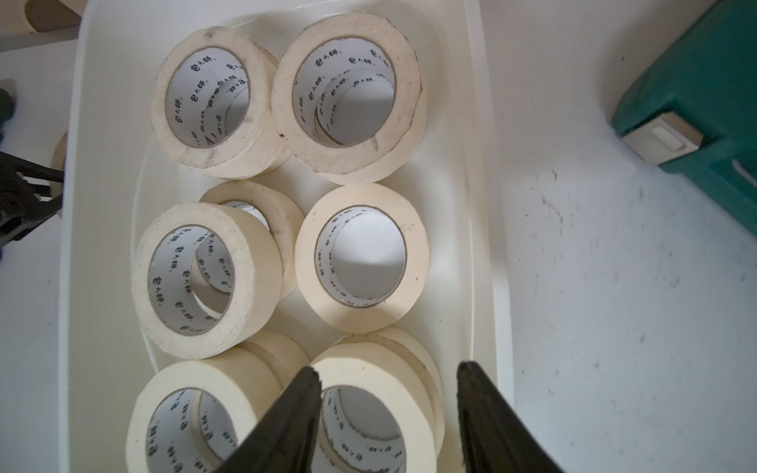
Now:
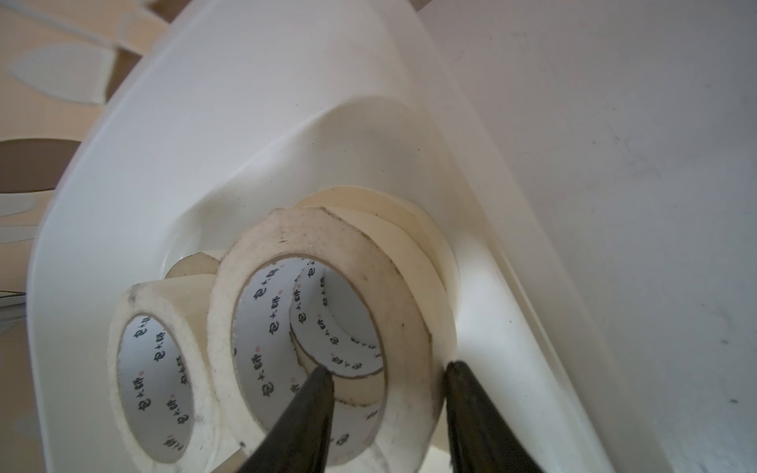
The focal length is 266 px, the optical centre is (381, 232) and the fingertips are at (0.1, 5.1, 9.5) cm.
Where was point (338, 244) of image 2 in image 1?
[390, 40]
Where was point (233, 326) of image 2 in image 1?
[300, 67]
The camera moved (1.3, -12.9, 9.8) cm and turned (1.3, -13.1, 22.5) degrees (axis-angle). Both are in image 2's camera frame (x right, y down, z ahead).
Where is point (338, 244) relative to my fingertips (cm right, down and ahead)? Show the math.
In image 1: (390, 40)
Lens distortion: small, but non-square pixels can throw off triangulation
Depth by eye: about 9.4 cm
Right of the camera = (x - centre x) * depth / focal length = (338 - 381) * 9.4 / 266 = -1.5 cm
Down from the camera = (y - centre y) * depth / focal length = (244 - 232) * 9.4 / 266 = 0.4 cm
From the fingertips = (right, down, depth) - fingertips = (-1.5, 0.4, 9.4) - (0.1, 5.1, 9.5) = (-1.6, -4.7, -0.1) cm
Is that point where the fingertips would close? no
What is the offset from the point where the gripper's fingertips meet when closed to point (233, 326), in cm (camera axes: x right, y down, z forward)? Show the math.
In image 1: (300, 67)
Lens distortion: small, but non-square pixels can throw off triangulation
Depth by eye: about 12.0 cm
Right of the camera: about -6.7 cm
Down from the camera: about 4.0 cm
From the fingertips = (right, down, depth) - fingertips = (-6.7, 4.0, 12.0) - (0.1, 5.1, 9.5) = (-6.8, -1.1, 2.5) cm
Is that point where the fingertips would close? no
